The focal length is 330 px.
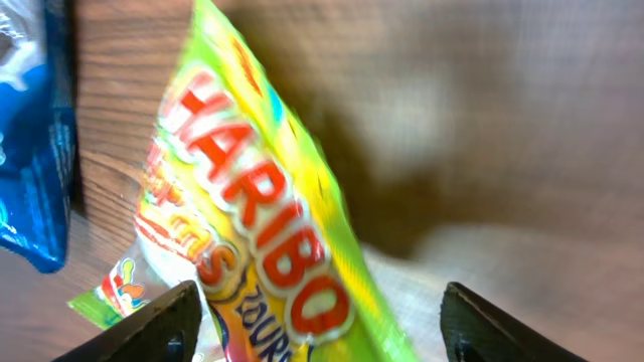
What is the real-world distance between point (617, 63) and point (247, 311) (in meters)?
0.124

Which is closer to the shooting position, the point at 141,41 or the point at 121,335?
the point at 121,335

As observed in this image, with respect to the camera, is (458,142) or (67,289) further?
(67,289)

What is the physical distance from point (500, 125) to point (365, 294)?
0.067 m

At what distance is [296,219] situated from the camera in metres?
0.103

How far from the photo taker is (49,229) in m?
0.175

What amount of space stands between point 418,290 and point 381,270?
15mm

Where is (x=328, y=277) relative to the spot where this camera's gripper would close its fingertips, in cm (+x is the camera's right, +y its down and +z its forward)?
(0.3, -0.5, 0.6)

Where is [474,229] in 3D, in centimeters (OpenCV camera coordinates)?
(5.3, 1.7, 11.1)

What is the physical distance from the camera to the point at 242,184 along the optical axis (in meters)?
0.103

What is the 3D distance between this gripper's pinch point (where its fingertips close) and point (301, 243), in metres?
0.017

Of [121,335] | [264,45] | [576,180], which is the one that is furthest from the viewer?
[264,45]

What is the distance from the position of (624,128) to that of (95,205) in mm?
243

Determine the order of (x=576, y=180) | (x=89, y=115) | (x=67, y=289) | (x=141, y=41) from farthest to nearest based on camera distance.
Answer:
(x=67, y=289)
(x=89, y=115)
(x=141, y=41)
(x=576, y=180)

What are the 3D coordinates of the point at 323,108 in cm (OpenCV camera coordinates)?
(0.2, -2.6, 12.0)

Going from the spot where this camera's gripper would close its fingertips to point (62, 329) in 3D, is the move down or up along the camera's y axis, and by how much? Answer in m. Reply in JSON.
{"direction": "down", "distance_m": 0.085}

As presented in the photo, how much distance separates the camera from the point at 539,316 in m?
0.111

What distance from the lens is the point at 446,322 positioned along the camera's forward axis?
0.092 meters

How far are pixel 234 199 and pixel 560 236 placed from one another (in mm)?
103

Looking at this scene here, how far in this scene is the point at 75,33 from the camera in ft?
0.521

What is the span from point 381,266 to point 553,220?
60 mm

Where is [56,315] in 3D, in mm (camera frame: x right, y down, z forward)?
(-207, 107, 255)

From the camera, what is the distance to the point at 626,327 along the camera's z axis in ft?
0.333

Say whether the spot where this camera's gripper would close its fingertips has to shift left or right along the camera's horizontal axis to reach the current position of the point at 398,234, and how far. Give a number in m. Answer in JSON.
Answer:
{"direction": "right", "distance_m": 0.030}

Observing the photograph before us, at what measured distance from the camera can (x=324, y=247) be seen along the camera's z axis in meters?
0.103

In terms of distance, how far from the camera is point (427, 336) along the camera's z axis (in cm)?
13.0

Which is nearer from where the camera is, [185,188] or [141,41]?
[185,188]
